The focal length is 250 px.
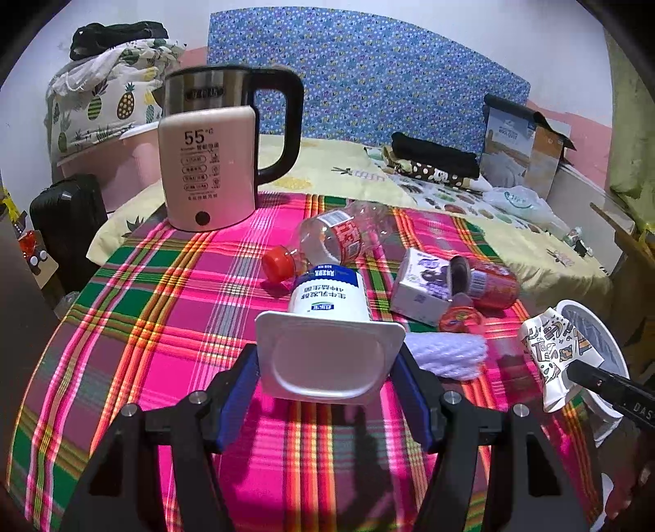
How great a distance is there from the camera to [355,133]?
1.189m

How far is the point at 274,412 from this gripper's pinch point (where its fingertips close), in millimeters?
64

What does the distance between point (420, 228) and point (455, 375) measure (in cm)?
26.2

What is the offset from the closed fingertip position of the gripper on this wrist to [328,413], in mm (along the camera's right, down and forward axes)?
(4, 54, 24)

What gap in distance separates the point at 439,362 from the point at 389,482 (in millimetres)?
98

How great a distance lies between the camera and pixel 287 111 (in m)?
0.284

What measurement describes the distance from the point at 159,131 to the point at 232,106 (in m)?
0.098

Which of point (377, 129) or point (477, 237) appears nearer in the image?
point (477, 237)

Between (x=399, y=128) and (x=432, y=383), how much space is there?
1.444 m

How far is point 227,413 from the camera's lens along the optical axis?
7.0cm

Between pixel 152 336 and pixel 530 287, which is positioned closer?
pixel 152 336

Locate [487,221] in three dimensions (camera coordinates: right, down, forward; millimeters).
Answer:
(558, -209, 714)

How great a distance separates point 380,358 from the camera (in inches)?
4.19

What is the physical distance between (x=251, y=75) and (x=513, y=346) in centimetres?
44.8

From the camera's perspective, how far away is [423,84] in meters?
0.975

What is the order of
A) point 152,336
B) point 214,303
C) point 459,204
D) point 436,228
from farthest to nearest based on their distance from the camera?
point 459,204 → point 436,228 → point 214,303 → point 152,336

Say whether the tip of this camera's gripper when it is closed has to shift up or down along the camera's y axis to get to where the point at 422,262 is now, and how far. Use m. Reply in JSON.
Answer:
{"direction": "up", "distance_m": 0.056}

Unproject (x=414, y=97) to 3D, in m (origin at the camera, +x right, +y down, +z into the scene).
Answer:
(0.494, -1.005, 1.032)

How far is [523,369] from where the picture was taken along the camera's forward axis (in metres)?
0.189

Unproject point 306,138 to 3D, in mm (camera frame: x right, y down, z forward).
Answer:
(-92, -760, 1179)

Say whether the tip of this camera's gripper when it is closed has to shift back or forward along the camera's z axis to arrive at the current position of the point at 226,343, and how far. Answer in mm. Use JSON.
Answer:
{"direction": "forward", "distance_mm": 55}

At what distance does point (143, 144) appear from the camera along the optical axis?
612 mm

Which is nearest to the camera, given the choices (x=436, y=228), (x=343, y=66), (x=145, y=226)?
(x=145, y=226)

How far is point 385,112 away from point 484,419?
1.441 metres

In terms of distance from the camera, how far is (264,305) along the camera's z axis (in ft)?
0.731

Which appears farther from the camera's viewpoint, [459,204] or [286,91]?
[459,204]

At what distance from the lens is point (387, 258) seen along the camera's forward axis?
0.306 meters
